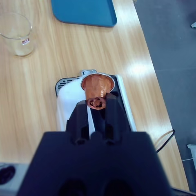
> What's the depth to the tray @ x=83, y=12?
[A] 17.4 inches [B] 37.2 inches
A
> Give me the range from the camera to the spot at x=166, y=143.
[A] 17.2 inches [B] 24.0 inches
A
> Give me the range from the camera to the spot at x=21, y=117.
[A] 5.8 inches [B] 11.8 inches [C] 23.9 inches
B
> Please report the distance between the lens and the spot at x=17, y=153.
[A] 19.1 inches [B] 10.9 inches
B
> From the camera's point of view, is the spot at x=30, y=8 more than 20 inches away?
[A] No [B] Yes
A
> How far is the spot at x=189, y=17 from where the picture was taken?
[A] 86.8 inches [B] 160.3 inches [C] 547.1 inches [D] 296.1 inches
A
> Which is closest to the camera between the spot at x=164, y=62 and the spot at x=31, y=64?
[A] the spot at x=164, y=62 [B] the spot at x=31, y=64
B
